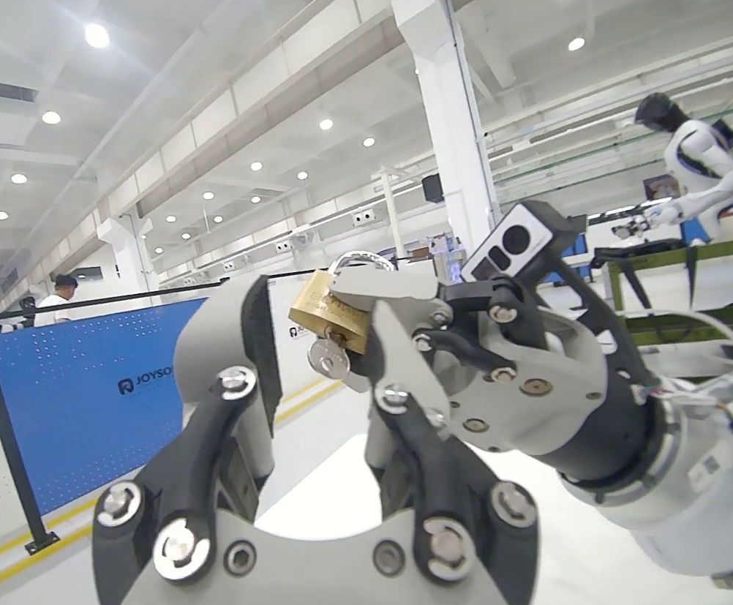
Query: Please give distance of the white column at (447,104) from point (636,598).
(A) 12.18 metres
(B) 20.86 metres
(C) 4.15 metres
(D) 7.11 metres
Result: (D) 7.11 metres
Query: Quick one: point (636,598) or point (230,95), which is farther out from the camera?
(A) point (636,598)
(B) point (230,95)
Result: (B) point (230,95)
Query: Could you check if the white column at (447,104) is closer to the camera than 3.1 metres?
(A) No
(B) Yes
Result: (A) No
Query: Tell me the distance from the camera to point (129,25).
(A) 19.12 metres
(B) 12.48 metres
(C) 5.32 metres
(D) 8.14 metres
Result: (C) 5.32 metres
Query: Estimate the camera's range to point (113,447).
(A) 3.38 metres
(B) 1.73 metres
(C) 12.91 metres
(D) 6.61 metres
Result: (B) 1.73 metres
Query: Quick one: how much further out is point (347,151) than point (660,216)?
(A) 31.26 metres
(B) 6.65 metres
(C) 14.42 metres
(D) 67.74 metres
Result: (B) 6.65 metres
